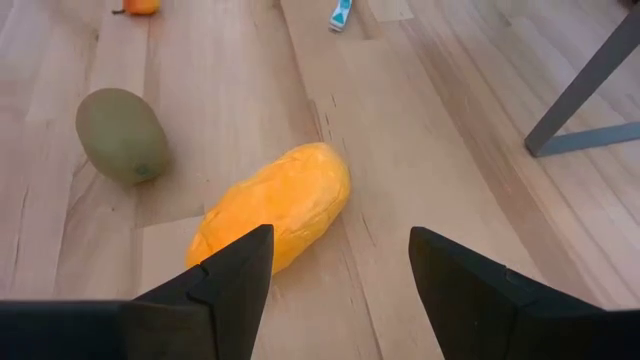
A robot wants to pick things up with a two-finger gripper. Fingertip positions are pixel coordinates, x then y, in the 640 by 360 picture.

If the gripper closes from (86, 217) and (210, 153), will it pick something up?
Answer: No

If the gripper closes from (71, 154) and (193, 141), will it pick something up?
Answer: Yes

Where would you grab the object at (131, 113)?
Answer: [[81, 166], [180, 126]]

